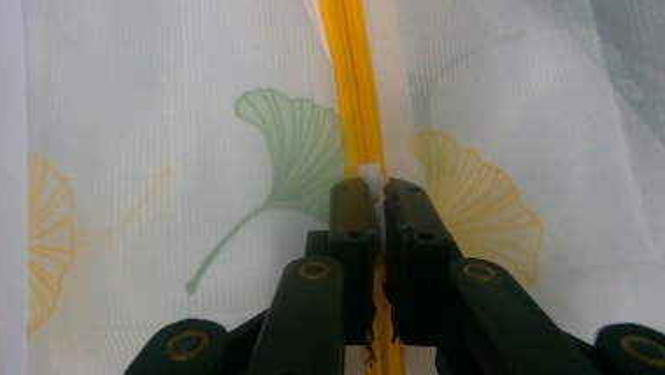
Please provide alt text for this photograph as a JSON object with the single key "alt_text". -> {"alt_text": "A black gripper over a yellow zipper on pale fabric printed with fan-shaped leaves."}
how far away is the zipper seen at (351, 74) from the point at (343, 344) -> 7.4 cm
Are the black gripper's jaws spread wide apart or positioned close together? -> The jaws are positioned close together.
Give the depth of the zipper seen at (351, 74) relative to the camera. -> 10.7 cm
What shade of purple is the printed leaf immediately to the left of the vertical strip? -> The leaf immediately to the left of the strip is green, not purple.
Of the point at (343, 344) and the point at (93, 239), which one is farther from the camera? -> the point at (93, 239)
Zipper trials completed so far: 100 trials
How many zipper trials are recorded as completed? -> 100 trials
